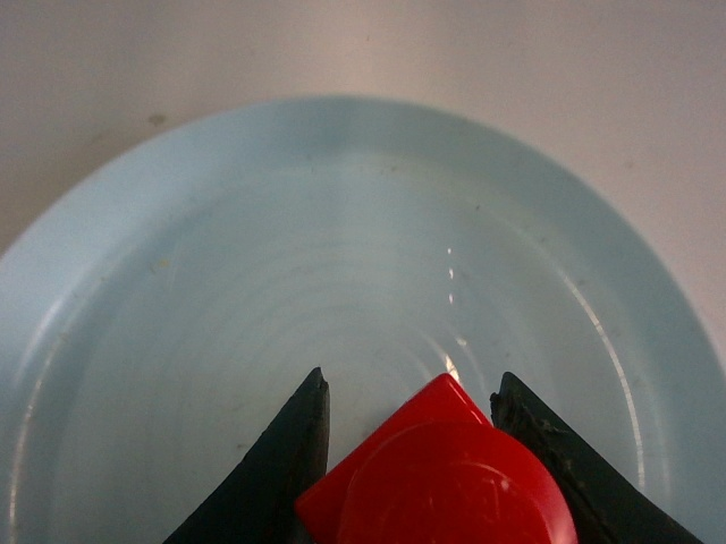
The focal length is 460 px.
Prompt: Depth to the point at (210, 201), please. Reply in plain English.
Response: Its depth is about 140 millimetres.

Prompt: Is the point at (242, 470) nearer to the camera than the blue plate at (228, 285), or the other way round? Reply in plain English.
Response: The point at (242, 470).

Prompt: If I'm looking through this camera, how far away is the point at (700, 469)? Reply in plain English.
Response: Roughly 108 millimetres.

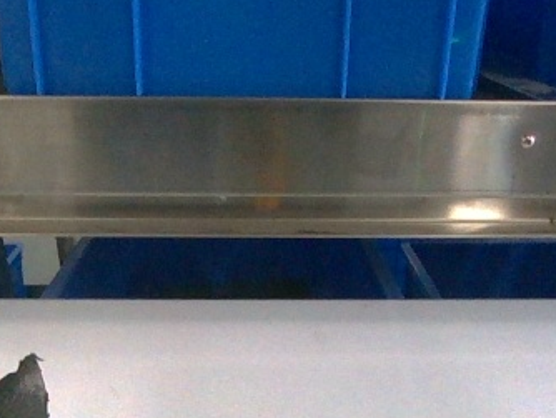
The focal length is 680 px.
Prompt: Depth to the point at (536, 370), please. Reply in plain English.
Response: Its depth is about 479 millimetres.

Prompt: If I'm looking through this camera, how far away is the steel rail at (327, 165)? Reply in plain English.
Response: Roughly 451 millimetres.

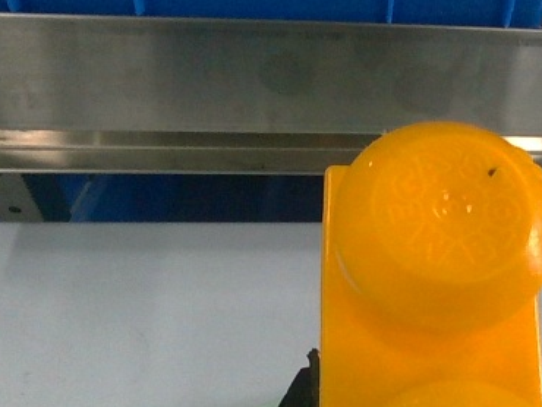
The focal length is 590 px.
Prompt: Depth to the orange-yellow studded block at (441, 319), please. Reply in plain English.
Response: Its depth is about 65 millimetres.

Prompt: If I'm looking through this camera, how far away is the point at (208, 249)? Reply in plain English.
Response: Roughly 456 millimetres.

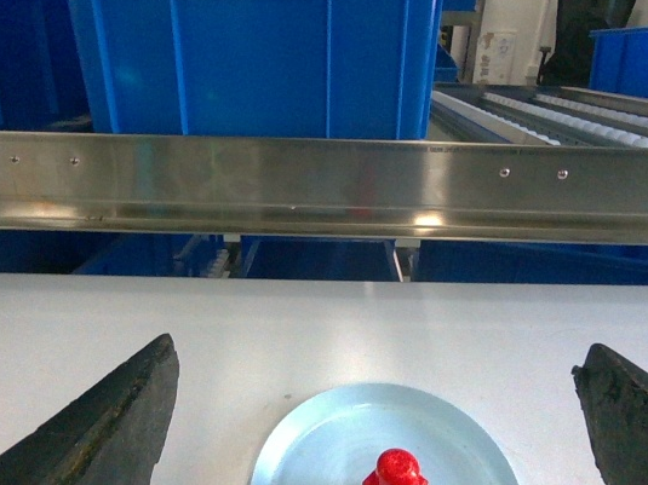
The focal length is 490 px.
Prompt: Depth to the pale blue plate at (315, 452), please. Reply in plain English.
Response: Its depth is about 367 millimetres.

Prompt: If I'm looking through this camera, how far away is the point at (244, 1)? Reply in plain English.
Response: Roughly 411 millimetres.

